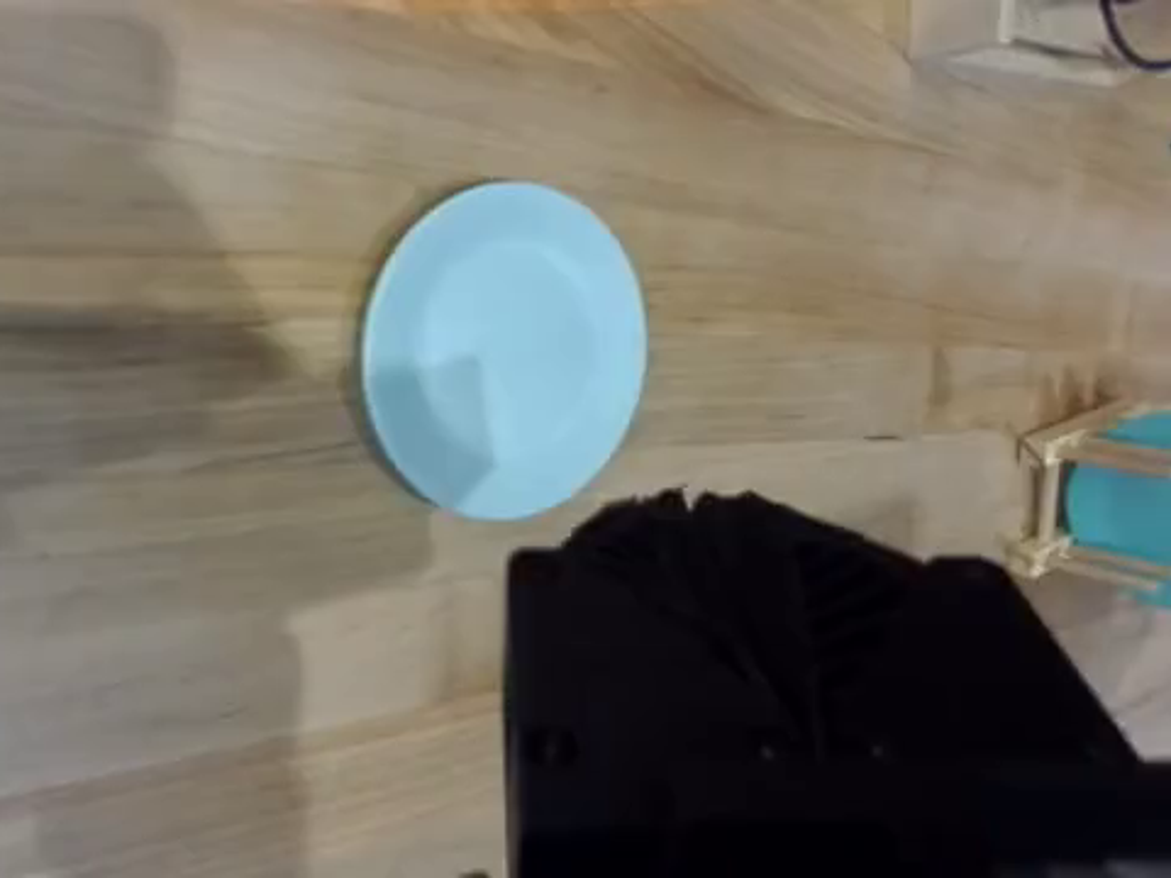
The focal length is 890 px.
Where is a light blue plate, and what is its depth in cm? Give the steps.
Pixel: (506, 308)
Endpoints: (503, 184), (503, 518)
Size in the image = 518 - 184 = 334 px
Actual size ≈ 11.2 cm
Distance from the camera = focal length × actual size / size in the image = 890 × 11.2 / 334 = 29.8 cm
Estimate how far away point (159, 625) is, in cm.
26.1
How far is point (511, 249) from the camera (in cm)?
29.8
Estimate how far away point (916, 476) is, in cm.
46.2
